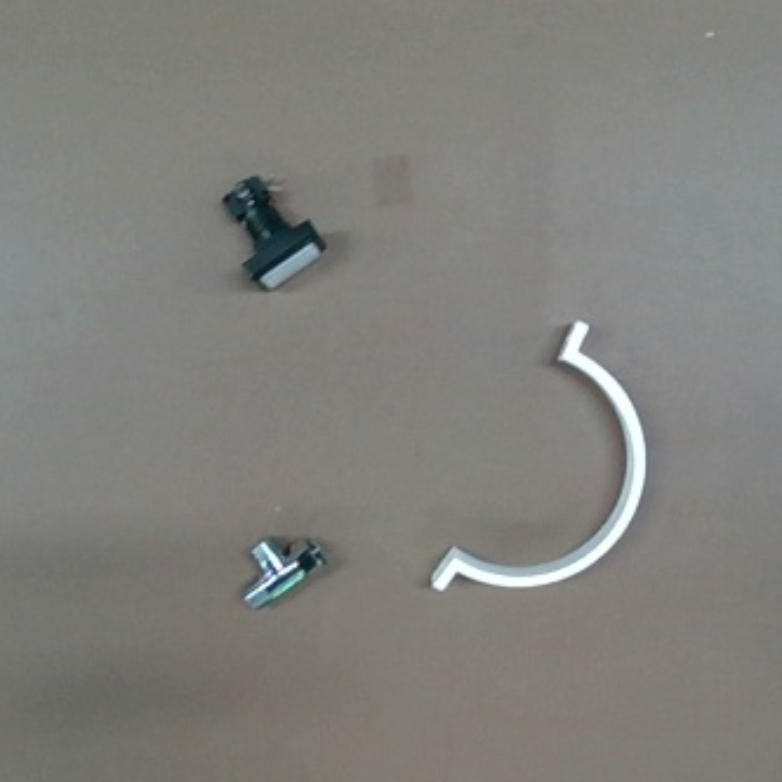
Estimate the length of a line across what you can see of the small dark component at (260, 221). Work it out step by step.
Real size ≈ 6.3 cm
Edge pixels: (235, 187), (296, 271)
Size in pixels = √((296 - 235)² + (271 - 187)²) = 104 px
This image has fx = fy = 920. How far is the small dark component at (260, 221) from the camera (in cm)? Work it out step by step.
Distance from the camera = focal length × real size / size in pixels = 920 × 6.3 / 104 = 55.7 cm
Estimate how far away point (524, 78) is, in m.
0.565
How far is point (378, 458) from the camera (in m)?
0.607
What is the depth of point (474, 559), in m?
0.608
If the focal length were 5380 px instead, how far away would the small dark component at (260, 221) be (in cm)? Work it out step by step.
Distance from the camera = focal length × real size / size in pixels = 5380 × 6.3 / 104 = 325.9 cm
